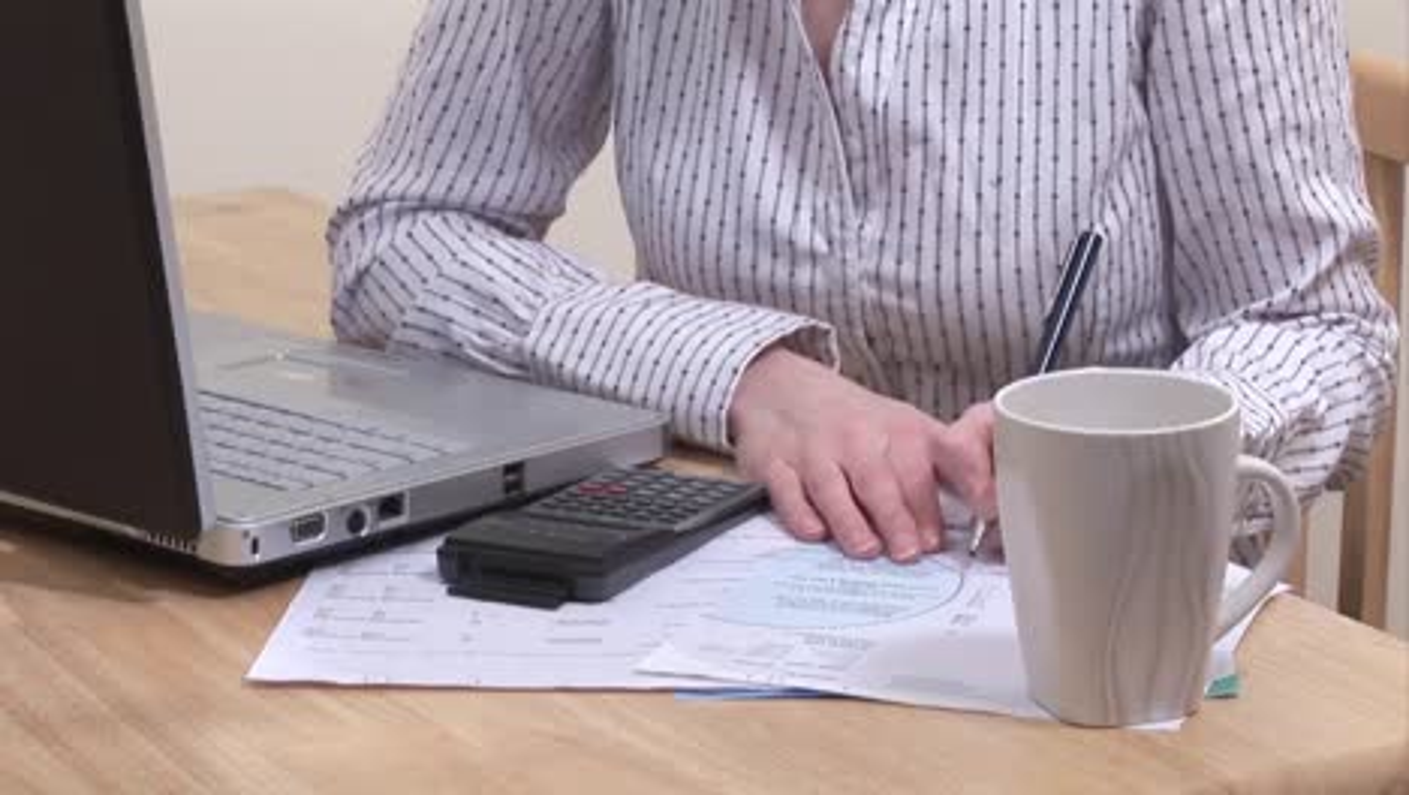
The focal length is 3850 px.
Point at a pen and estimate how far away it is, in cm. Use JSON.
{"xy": [1058, 323], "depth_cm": 141.8}
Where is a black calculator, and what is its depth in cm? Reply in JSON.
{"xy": [591, 537], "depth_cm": 130.5}
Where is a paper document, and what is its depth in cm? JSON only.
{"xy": [871, 630], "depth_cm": 125.4}
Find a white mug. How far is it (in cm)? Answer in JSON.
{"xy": [1127, 537], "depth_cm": 116.1}
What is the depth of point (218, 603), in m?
1.31
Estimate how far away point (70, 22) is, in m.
1.22
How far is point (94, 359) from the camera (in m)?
1.27
